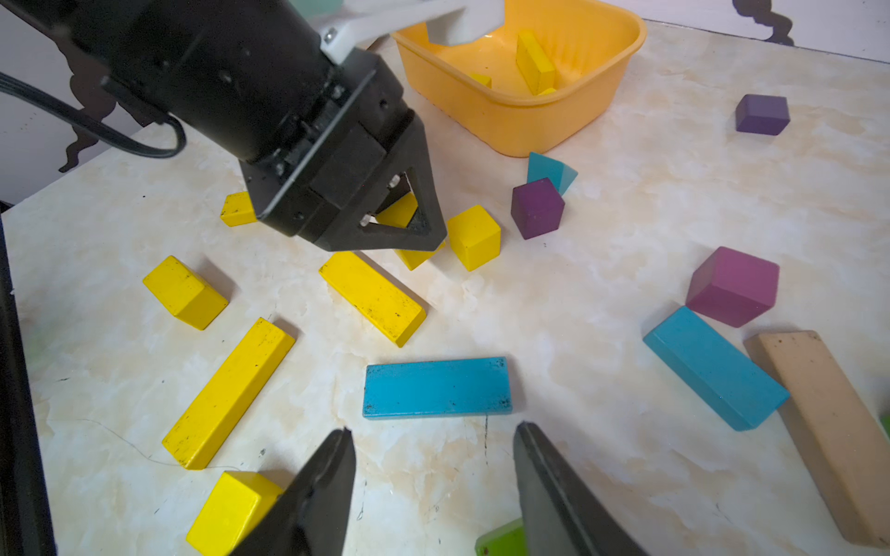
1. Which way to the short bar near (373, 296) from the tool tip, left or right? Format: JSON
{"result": "left"}
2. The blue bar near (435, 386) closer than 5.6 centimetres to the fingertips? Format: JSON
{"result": false}
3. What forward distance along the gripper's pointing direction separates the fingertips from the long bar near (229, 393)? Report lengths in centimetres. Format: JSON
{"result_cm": 8.8}
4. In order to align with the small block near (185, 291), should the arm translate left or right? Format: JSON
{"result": "left"}
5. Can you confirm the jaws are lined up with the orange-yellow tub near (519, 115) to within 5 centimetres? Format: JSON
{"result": false}
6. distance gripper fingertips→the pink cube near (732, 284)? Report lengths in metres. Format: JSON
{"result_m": 0.198}
